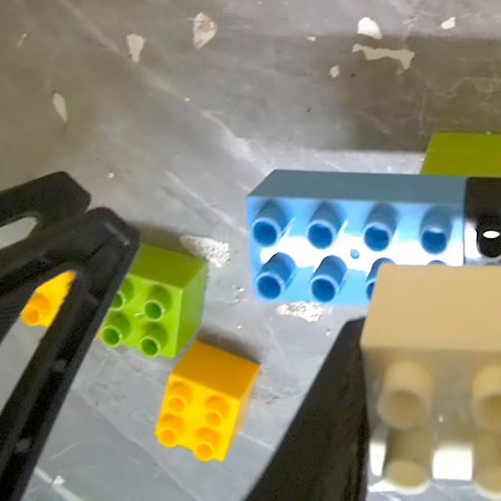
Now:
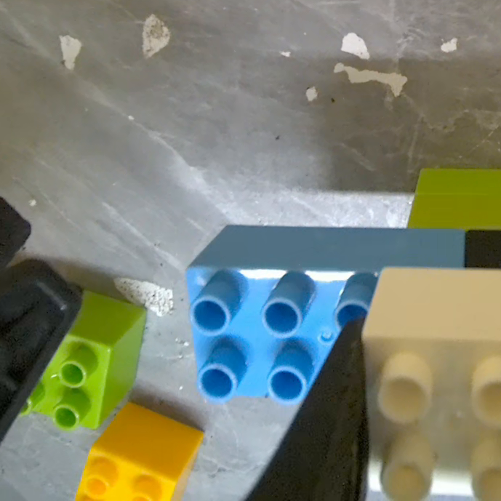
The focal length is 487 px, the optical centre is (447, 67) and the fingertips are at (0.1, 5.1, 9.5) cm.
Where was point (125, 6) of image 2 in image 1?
[178, 6]
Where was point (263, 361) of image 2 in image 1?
[305, 272]
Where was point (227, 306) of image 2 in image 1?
[278, 225]
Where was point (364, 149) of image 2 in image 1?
[381, 116]
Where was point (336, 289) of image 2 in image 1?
[362, 215]
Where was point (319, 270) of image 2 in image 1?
[348, 201]
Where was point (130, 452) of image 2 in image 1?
[201, 377]
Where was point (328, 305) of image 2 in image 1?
[356, 227]
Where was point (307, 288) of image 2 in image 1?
[339, 213]
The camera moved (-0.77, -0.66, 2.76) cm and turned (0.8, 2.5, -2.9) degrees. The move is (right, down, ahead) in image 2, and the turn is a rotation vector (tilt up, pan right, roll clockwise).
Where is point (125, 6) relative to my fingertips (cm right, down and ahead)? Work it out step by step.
In image 1: (178, 6)
Lens distortion: small
With the camera's turn undone = (178, 6) rotated by (-0.8, -2.5, 2.9) degrees = (153, -3)
Shift in x = 153 - 125 = 28 px
Pixels from centre = 153 - 447 = -294 px
Depth = (focal length * move right - pixels from centre * move ahead) / shift = (487 * (-0.77) - (-294) * 2.76) / 28 = (-374.99 - (-811.44)) / 28 = 436.45 / 28 = 15.6 cm
Right of the camera: about -10.4 cm
Down from the camera: about -1.8 cm
From the fingertips = (right, down, depth) - fingertips = (-10.4, -1.8, 15.6) - (0.1, 5.1, 9.5) = (-10.5, -6.9, 6.1) cm
Would the fingertips close on that exact spot? no
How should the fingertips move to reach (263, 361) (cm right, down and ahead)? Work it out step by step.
In image 1: (305, 272)
Lens distortion: small
With the camera's turn undone = (305, 272) rotated by (-0.8, -2.5, 2.9) degrees = (270, 275)
Shift in y = 275 - 361 = -86 px
Pixels from centre = 275 - 67 = 208 px
Depth = (focal length * move down - pixels from centre * move ahead) / shift = (487 * (-0.66) - 208 * 2.76) / (-86) = (-321.42 - 574.08) / (-86) = -895.5 / (-86) = 10.4 cm
Right of the camera: about -4.0 cm
Down from the camera: about 5.9 cm
From the fingertips = (right, down, depth) - fingertips = (-4.0, 5.9, 10.4) - (0.1, 5.1, 9.5) = (-4.1, 0.8, 0.9) cm
Would the fingertips close on that exact spot? maybe
